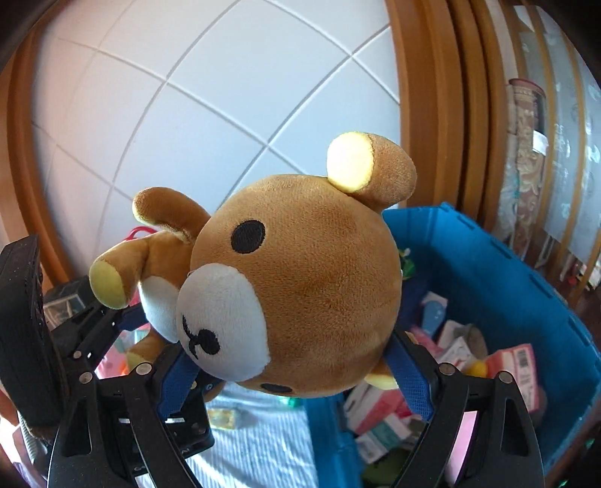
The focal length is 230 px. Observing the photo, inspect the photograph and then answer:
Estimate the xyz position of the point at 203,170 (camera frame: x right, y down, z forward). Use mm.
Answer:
(-296, -272, 670)

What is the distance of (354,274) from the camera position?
0.072 metres

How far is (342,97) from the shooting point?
0.594 meters

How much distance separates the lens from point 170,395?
6.3cm

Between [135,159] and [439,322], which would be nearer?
[439,322]

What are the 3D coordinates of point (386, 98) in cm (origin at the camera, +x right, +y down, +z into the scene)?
(30.2, -52.4, 59.8)

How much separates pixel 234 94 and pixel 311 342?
73.2 centimetres

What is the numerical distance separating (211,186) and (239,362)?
0.730 meters

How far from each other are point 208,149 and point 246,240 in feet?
2.297

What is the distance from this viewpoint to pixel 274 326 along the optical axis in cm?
6.8

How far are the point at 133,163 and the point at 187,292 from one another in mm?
818

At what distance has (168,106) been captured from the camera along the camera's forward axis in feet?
1.759

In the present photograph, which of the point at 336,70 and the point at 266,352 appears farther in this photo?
the point at 336,70

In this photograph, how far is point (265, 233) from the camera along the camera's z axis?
0.074 metres

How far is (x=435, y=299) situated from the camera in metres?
0.464

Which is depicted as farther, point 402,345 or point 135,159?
point 135,159

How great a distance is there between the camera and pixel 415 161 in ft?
2.012

